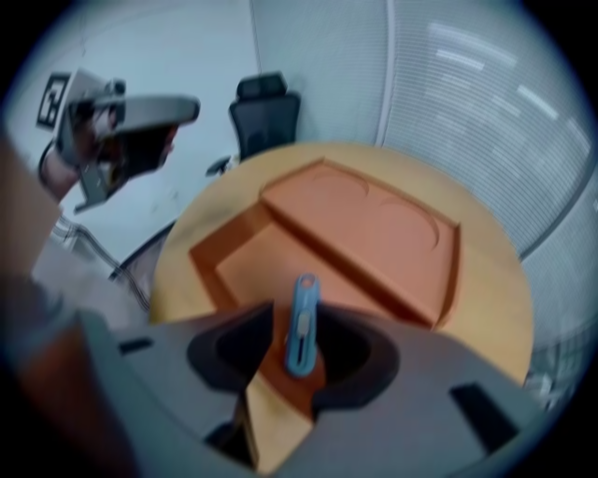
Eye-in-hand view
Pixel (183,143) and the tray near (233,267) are 1581 mm apart.
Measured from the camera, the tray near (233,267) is 188 mm away.
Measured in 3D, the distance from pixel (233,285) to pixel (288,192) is 144 mm.
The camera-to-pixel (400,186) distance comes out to 328 mm.
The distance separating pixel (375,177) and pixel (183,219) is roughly 515 mm.
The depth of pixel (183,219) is 277 mm.
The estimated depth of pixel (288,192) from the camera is 184 mm.
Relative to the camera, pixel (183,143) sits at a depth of 978 mm.
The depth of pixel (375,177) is 358 mm.
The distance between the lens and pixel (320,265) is 174 mm.
